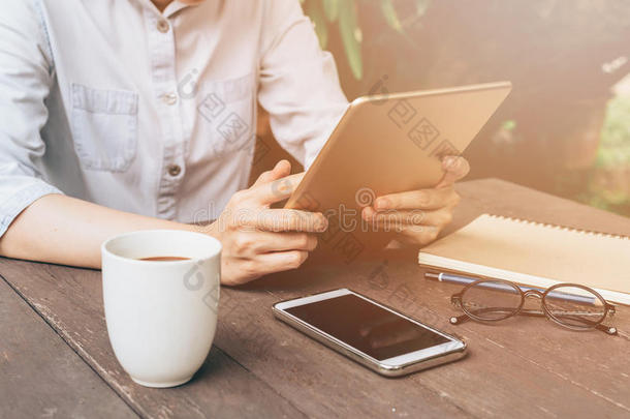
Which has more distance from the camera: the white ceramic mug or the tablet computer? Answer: tablet computer
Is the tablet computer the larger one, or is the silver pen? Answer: tablet computer
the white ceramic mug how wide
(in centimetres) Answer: 7.6
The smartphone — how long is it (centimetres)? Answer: 14.5
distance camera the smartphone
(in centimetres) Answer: 74.9
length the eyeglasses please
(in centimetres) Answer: 13.7
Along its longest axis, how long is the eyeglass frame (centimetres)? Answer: 13.6
